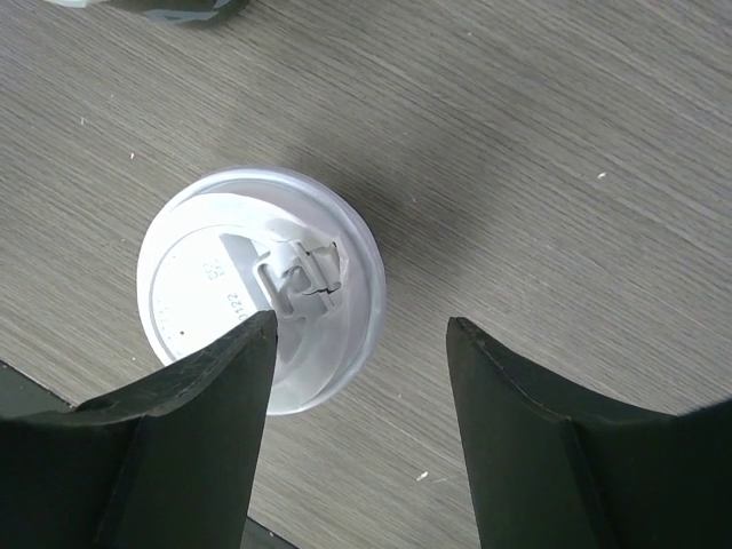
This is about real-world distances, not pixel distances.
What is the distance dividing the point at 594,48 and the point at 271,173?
0.164 metres

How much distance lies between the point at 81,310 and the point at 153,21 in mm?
176

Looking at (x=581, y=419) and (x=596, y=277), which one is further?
(x=596, y=277)

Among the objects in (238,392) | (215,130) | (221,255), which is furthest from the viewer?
(215,130)

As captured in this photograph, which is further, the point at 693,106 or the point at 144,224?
the point at 144,224

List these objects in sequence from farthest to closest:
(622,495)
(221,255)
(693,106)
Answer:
(693,106) > (221,255) > (622,495)

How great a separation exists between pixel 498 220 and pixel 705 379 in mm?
136

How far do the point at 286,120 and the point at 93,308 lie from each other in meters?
0.170

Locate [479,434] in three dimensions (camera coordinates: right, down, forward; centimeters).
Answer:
(2.7, 3.9, 10.8)

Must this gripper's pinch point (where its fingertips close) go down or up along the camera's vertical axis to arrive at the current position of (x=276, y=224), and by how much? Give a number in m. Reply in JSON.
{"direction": "up", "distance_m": 0.033}

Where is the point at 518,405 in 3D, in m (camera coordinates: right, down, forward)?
(0.027, 0.024, 0.080)

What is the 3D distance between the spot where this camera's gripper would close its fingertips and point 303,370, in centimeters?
2.4

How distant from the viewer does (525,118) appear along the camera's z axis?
215 millimetres

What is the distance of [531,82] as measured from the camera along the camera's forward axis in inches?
8.32

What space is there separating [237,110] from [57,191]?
0.408ft

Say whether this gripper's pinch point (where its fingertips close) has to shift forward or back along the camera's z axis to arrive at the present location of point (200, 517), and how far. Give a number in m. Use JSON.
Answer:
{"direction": "back", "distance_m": 0.065}

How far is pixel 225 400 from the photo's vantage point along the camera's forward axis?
0.321 ft

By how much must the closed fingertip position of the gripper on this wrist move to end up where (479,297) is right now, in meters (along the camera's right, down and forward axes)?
(0.062, -0.005, 0.089)

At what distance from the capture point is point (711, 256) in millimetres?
216

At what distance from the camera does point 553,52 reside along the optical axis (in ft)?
0.679

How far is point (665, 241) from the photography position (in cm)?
21.8

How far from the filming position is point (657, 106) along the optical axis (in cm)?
20.5

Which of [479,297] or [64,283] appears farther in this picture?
[64,283]

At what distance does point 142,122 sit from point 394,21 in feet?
0.479

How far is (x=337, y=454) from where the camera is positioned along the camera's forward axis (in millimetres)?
273

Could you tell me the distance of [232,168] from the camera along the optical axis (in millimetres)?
147

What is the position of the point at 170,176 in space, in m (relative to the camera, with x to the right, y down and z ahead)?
(-0.111, -0.055, 0.250)
